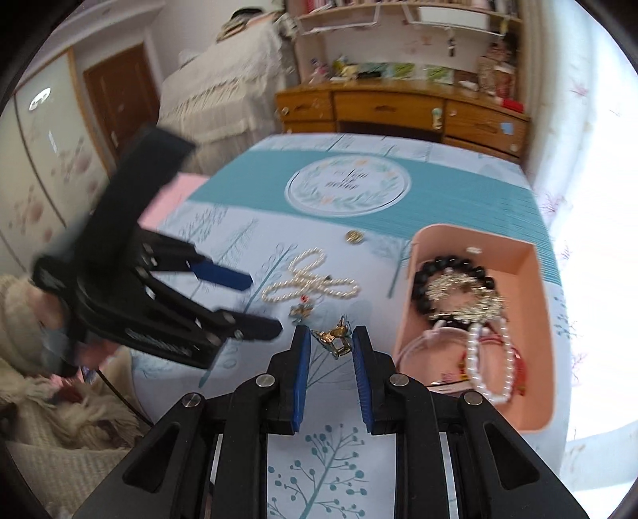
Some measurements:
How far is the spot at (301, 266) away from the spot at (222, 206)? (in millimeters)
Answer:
Roughly 230 millimeters.
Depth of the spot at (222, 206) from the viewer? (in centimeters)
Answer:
Roughly 39.3 centimeters.
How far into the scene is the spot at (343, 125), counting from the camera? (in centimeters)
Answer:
Roughly 99.5 centimeters.
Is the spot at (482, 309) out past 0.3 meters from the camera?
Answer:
Nope.
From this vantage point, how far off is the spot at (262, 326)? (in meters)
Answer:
Roughly 0.161 meters.
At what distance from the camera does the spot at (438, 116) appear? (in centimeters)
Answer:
Roughly 74.5 centimeters.
